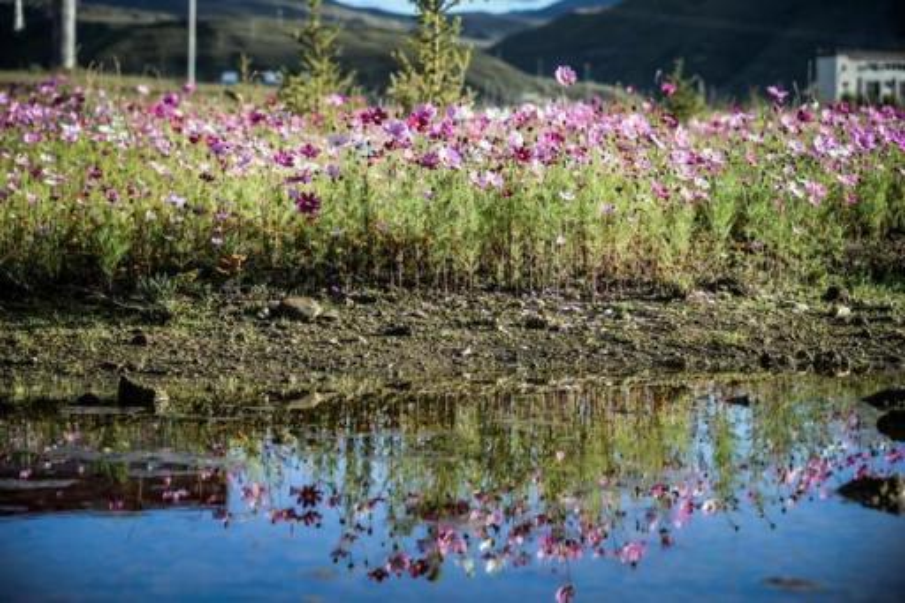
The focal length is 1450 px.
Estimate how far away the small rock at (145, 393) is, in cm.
609.4
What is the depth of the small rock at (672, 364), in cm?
728.1
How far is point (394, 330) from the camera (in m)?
7.738
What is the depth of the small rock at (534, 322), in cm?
792.4
